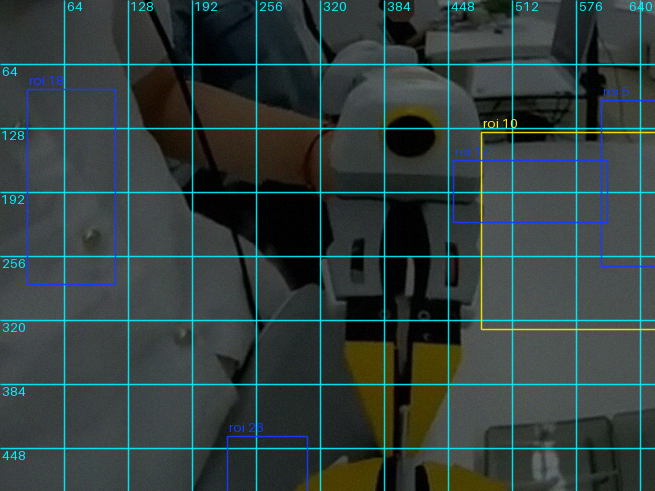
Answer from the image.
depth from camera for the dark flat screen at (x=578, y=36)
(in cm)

56.1 centimeters.

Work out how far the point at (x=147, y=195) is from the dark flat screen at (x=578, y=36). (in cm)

86.9 centimeters.

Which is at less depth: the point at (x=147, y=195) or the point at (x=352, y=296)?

The point at (x=352, y=296).

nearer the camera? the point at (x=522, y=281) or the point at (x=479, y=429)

The point at (x=479, y=429).

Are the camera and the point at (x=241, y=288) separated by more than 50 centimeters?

Nope.

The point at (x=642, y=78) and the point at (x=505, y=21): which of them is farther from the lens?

The point at (x=642, y=78).

